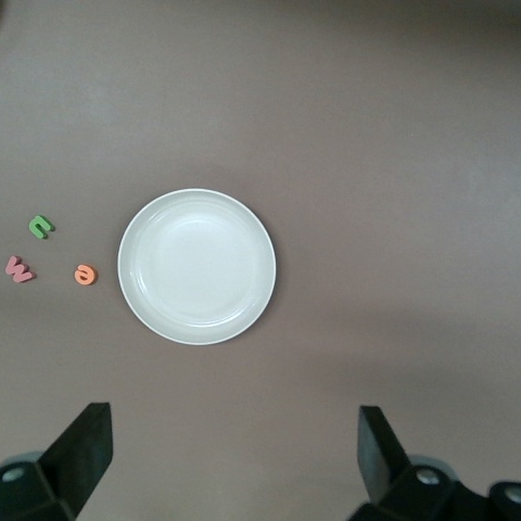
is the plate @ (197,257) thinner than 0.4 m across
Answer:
yes
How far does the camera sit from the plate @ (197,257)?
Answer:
Roughly 0.544 m from the viewpoint.
